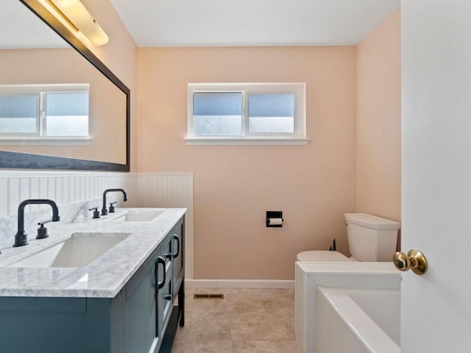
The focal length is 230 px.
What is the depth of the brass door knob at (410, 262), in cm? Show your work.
Edge pixels: (393, 262), (427, 262)
Actual span ≈ 8.8 cm
Span in the image = 427 - 393 = 34 px
Distance = focal length × actual span / span in the image = 230 × 8.8 / 34 = 59.5 cm
